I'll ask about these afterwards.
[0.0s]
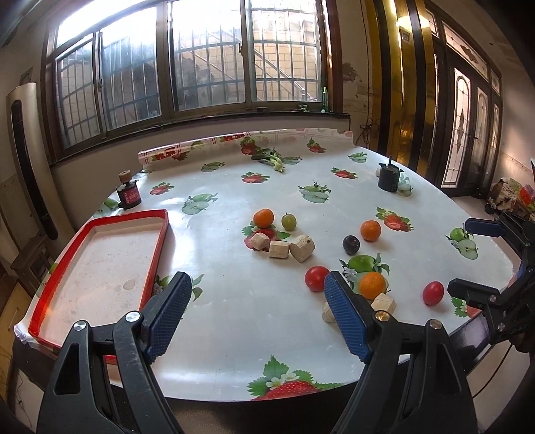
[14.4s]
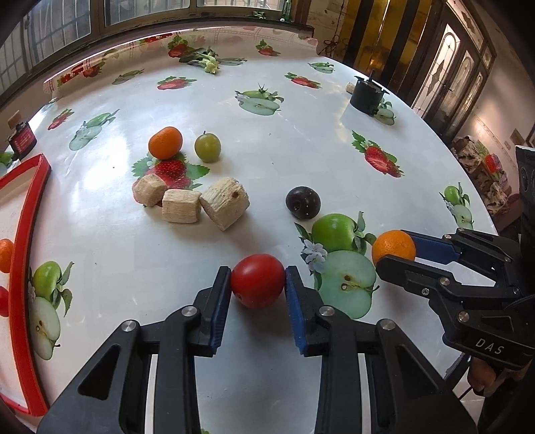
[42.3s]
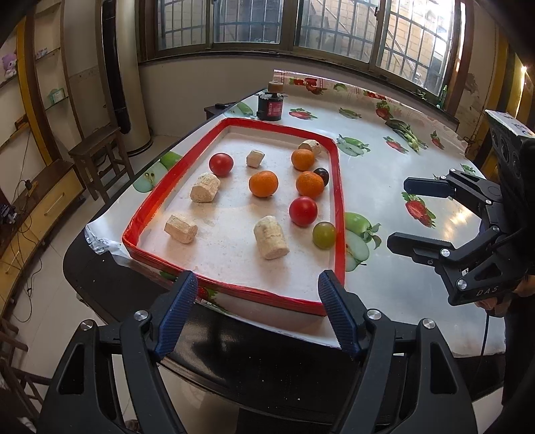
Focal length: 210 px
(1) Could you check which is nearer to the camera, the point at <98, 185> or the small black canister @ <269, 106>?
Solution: the small black canister @ <269, 106>
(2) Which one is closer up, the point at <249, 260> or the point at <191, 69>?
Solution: the point at <249, 260>
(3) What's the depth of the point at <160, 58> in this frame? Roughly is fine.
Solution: 49 inches
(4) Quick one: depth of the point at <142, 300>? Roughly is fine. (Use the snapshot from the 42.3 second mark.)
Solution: 6 inches
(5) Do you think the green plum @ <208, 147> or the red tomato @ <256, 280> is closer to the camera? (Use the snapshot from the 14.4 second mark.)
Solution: the red tomato
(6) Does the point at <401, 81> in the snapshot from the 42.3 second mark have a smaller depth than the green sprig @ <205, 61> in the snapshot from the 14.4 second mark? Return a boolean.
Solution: false
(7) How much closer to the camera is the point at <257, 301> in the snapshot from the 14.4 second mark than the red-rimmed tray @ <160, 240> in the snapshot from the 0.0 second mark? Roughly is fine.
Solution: 7 inches
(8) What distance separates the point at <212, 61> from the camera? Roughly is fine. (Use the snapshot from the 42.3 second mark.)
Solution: 49 inches
